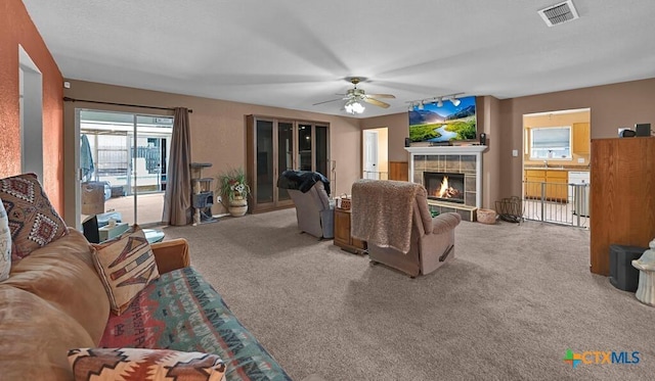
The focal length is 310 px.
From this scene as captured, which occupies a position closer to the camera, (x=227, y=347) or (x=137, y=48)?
(x=227, y=347)

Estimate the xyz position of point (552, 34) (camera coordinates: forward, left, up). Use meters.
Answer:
(3.11, -2.27, 1.58)

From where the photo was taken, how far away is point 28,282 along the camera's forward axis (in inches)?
44.8

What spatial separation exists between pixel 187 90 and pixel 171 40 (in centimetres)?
246

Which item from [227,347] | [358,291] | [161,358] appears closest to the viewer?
[161,358]

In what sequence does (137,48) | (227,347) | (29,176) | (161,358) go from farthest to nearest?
(137,48)
(29,176)
(227,347)
(161,358)

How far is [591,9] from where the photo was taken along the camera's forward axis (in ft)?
8.54

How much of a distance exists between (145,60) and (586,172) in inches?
342

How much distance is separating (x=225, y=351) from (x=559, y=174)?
873 cm

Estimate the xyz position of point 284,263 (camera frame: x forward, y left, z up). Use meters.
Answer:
(3.62, 0.51, -0.85)

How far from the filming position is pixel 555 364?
72.1 inches

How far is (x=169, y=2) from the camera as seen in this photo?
8.19 ft

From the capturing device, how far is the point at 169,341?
139cm

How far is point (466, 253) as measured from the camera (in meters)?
3.92

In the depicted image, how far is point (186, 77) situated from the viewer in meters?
4.64

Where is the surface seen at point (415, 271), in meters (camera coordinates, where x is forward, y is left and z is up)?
(3.11, -0.88, -0.82)

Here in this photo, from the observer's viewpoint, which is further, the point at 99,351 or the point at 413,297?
the point at 413,297

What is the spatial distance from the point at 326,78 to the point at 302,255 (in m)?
2.69

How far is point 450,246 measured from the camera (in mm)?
3518

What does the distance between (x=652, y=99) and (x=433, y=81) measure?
3.34 metres

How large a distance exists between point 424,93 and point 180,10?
177 inches

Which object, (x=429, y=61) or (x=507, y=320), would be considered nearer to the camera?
(x=507, y=320)

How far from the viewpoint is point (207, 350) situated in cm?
130
